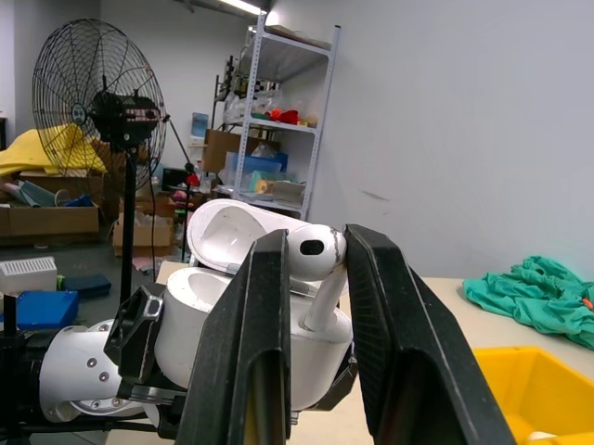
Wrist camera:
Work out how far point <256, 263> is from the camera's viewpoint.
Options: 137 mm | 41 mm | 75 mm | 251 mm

75 mm

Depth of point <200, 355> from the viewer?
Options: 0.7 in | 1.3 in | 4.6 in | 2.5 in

2.5 in

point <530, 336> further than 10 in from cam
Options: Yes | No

Yes

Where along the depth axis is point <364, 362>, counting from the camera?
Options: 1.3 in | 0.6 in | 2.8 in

2.8 in

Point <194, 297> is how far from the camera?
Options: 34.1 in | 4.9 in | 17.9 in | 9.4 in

4.9 in

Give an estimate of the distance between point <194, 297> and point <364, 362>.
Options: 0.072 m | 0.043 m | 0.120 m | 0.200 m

0.072 m

